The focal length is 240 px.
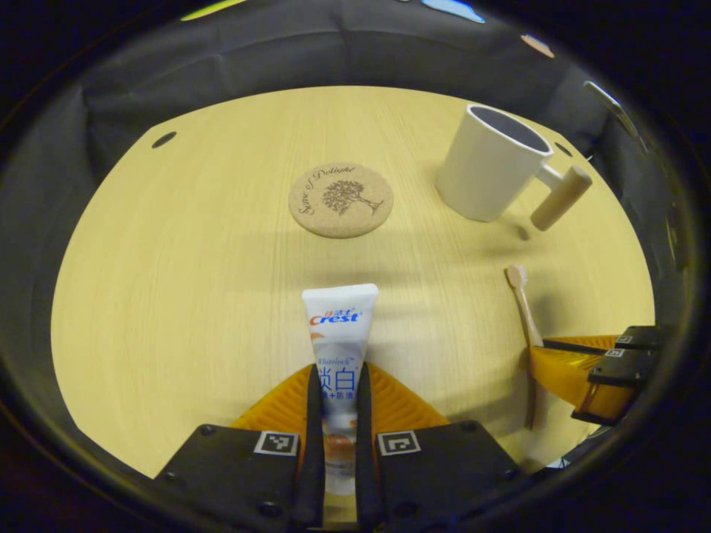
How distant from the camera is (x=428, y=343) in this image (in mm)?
153

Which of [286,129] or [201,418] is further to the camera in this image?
[286,129]

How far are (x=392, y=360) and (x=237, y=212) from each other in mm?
193

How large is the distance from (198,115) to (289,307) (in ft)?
1.684

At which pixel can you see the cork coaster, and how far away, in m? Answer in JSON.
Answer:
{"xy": [340, 200], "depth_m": 0.196}

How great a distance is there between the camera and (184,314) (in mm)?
148

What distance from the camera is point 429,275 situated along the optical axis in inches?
6.90

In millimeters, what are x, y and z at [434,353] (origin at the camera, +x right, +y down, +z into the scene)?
(57, 70, 149)

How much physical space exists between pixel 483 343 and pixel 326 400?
0.409 ft

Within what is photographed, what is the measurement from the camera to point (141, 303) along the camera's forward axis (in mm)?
146

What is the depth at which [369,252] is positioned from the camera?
181 millimetres

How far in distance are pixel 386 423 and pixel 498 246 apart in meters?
0.193

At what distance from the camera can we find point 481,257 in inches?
7.30

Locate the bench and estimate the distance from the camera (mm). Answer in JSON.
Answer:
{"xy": [176, 296], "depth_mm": 153}

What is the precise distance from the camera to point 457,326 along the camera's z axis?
15.9cm

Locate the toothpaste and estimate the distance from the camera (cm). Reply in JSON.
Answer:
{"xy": [340, 334], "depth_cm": 12.5}

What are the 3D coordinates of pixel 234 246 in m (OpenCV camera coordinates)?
(-0.101, -0.020, 0.177)

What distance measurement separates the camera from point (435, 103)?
1.078 feet

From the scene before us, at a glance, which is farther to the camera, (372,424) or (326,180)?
(326,180)

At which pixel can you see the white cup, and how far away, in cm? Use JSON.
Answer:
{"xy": [493, 164], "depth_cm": 13.3}

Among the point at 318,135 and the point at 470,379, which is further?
the point at 318,135
